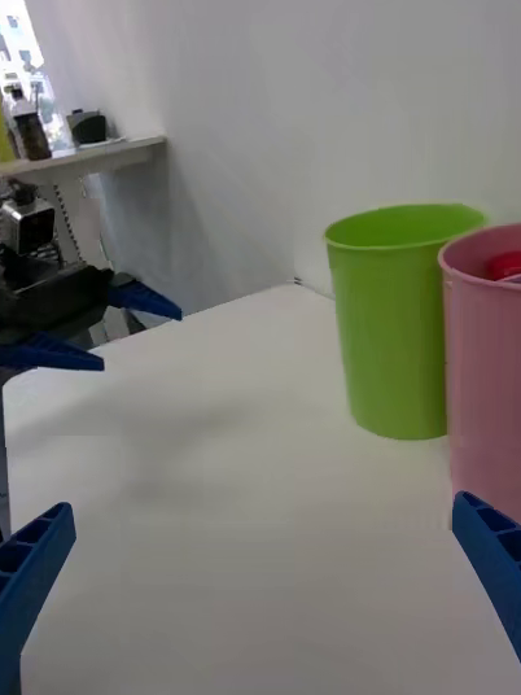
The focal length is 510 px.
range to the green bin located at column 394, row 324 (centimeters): 49.1
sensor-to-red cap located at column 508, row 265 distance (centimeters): 44.9
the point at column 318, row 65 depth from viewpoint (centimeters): 80.1
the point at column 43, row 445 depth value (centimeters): 67.7
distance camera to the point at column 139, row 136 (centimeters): 157.4
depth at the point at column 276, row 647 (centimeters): 37.0
